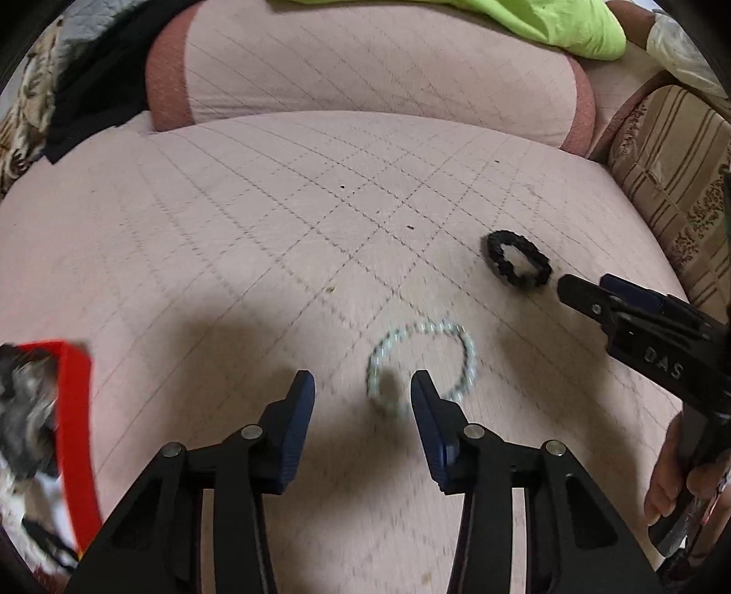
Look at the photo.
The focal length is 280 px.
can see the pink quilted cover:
yes
